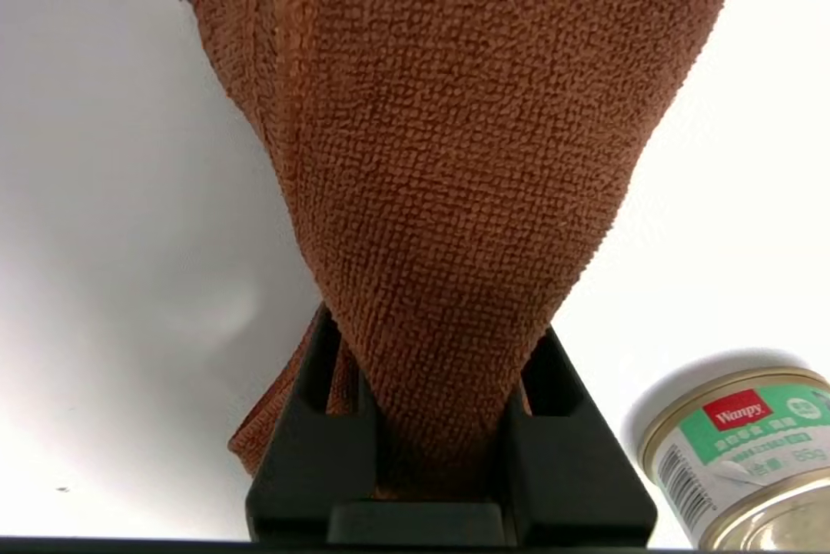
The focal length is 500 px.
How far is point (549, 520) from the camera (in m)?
0.067
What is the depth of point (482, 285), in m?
0.073
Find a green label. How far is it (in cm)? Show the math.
Position in the image: (751, 422)
Opposite edges: (751, 389), (770, 450)
Span in the image = sqrt((770 - 751)**2 + (450 - 389)**2) = 64 px
Real span ~ 1.8 cm
Distance = focal length * real span / span in the image = 500 * 1.8 / 64 = 14.1 cm
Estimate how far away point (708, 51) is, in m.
0.106
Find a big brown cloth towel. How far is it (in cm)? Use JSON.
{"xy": [453, 116], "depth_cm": 6.6}
